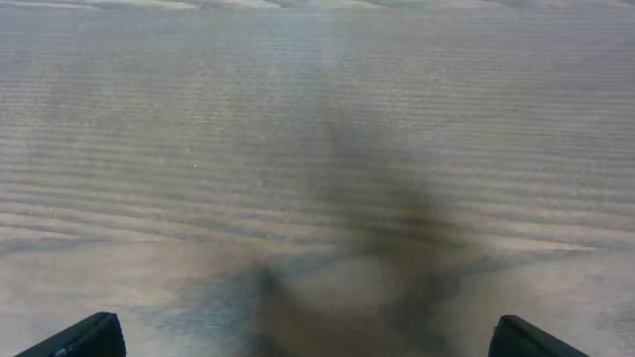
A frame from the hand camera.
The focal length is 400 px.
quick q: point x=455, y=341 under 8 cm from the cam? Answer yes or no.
no
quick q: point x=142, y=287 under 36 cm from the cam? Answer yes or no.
yes
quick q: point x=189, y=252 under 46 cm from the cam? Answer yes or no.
yes
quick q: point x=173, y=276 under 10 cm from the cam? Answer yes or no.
no
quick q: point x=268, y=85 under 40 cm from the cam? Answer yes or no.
yes
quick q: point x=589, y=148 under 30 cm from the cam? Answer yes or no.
yes
